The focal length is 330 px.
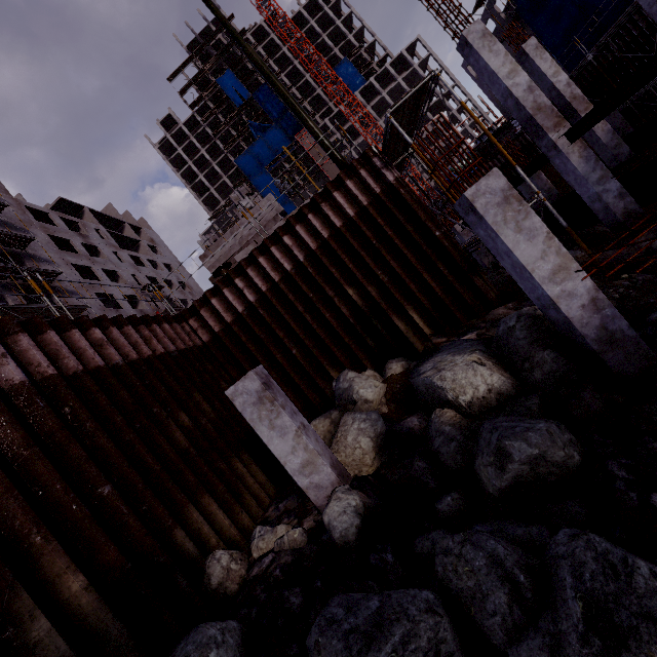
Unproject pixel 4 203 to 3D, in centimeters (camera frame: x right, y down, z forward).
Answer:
(-2930, -1128, 2972)

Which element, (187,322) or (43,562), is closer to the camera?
(43,562)

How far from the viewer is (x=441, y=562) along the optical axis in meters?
3.58

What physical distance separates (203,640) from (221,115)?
90.2 m

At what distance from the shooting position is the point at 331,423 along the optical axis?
770cm

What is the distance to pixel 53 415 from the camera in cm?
489

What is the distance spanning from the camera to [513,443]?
3934mm

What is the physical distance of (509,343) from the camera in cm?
645

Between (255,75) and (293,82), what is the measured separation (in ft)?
28.5

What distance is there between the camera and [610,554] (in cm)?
277

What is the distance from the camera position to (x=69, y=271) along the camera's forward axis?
3359 centimetres

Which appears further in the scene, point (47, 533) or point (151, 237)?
point (151, 237)

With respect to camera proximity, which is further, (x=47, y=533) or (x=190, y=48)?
(x=190, y=48)

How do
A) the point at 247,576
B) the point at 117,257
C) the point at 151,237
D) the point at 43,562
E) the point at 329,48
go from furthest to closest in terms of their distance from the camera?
the point at 329,48
the point at 151,237
the point at 117,257
the point at 247,576
the point at 43,562

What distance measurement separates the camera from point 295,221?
9.98 metres

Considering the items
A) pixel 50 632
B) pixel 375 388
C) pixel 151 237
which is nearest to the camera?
pixel 50 632

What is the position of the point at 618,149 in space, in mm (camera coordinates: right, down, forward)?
(12201, -7536, 13820)

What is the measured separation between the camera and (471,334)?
27.7 ft

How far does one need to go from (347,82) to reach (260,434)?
83575 mm

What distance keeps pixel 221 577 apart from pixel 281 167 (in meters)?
77.7

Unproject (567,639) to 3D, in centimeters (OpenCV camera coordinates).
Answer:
(173, 225, 238)

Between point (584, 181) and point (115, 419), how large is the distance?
518 inches

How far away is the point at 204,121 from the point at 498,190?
87810mm
